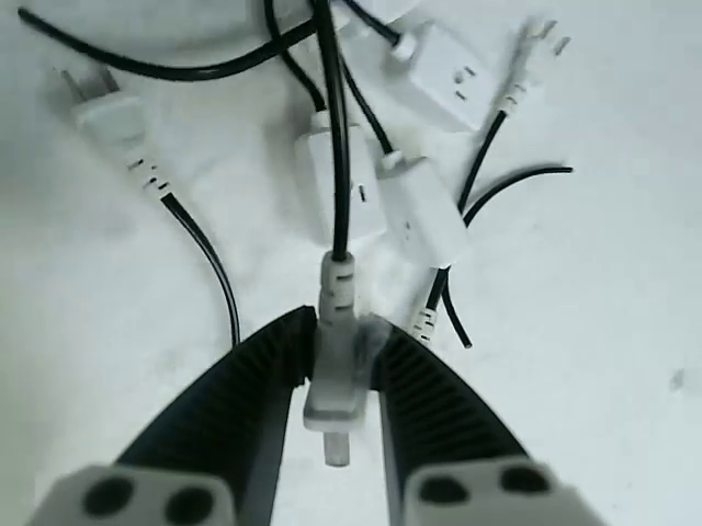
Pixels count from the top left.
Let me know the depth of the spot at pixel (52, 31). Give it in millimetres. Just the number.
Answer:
164
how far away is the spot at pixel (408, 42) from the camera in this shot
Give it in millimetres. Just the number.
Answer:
204
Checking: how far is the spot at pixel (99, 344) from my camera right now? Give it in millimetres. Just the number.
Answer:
190
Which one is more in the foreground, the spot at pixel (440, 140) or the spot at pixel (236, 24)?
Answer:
spot at pixel (236, 24)
